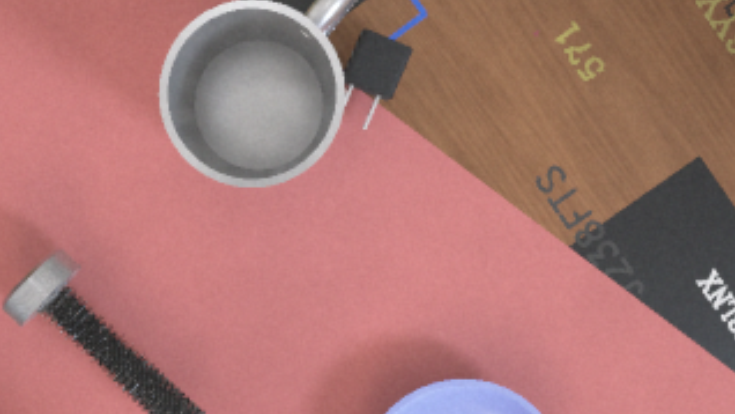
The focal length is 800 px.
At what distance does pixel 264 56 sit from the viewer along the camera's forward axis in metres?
0.364

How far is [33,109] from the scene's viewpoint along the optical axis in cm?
35.9

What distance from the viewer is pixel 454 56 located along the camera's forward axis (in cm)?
37.9

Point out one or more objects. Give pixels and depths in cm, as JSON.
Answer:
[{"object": "bolt", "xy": [100, 343], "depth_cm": 34.4}, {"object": "plug", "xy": [375, 68], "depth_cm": 35.5}, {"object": "mug", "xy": [260, 84], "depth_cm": 36.5}]

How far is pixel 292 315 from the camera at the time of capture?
0.380 meters

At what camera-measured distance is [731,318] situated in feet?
1.323

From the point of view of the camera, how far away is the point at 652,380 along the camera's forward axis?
0.401 metres

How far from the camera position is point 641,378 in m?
0.400

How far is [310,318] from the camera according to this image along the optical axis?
15.00 inches
